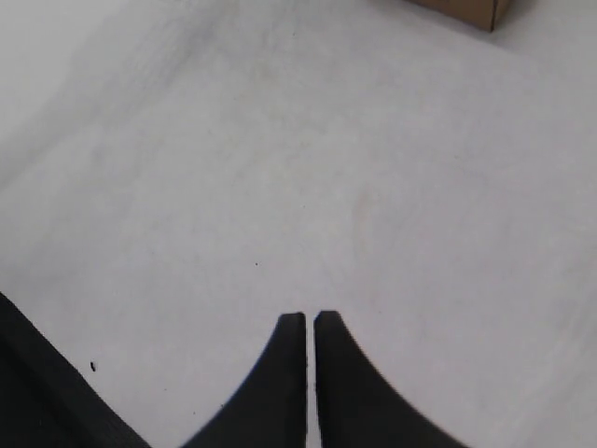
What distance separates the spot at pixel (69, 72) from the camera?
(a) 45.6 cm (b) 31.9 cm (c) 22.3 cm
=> a
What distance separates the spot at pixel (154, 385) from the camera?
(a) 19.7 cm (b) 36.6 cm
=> b
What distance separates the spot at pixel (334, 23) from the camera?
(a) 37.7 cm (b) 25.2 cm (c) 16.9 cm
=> a
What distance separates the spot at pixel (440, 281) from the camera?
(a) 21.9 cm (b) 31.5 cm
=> b
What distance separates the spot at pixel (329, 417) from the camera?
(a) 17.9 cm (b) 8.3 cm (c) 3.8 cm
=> b
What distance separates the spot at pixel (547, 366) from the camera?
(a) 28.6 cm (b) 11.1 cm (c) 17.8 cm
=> a
